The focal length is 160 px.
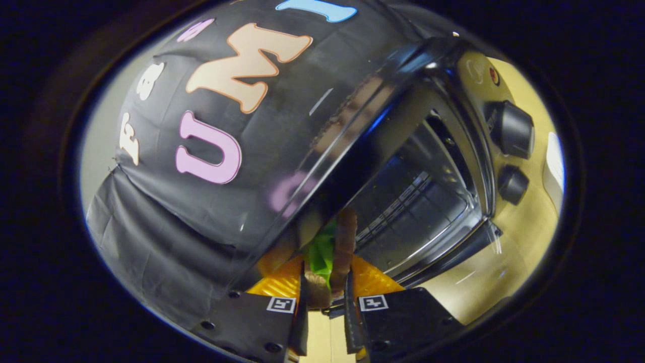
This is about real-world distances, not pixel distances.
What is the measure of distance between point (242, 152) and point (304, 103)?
11.25 inches

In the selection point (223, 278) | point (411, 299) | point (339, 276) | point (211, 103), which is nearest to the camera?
point (411, 299)

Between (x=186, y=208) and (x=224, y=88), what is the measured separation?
651mm

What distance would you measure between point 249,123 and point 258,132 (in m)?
0.05

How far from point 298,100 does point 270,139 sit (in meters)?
0.17

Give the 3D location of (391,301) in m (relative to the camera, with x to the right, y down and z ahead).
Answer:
(0.032, 0.065, 0.059)

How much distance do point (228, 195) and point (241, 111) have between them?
39.4 cm

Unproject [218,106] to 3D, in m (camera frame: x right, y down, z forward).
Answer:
(-0.346, -0.303, 0.384)

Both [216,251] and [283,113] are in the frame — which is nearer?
[283,113]

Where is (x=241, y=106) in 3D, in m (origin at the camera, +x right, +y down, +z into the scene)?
(-0.267, -0.293, 0.408)

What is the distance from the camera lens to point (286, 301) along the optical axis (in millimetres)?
61

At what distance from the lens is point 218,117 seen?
0.41 m

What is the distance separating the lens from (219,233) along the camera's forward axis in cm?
68.2

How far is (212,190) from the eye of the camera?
58.4 centimetres

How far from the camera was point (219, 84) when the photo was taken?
1.083 ft

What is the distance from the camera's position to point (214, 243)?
2.197 feet

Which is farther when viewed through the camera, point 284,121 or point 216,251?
point 216,251

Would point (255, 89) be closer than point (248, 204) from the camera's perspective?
Yes

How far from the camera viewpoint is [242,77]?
1.111ft

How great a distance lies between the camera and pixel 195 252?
0.57 m

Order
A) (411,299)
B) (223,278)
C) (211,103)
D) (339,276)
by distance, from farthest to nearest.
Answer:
(223,278)
(211,103)
(339,276)
(411,299)

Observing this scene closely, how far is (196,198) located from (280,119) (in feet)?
1.83

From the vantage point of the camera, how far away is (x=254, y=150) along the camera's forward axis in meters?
0.52
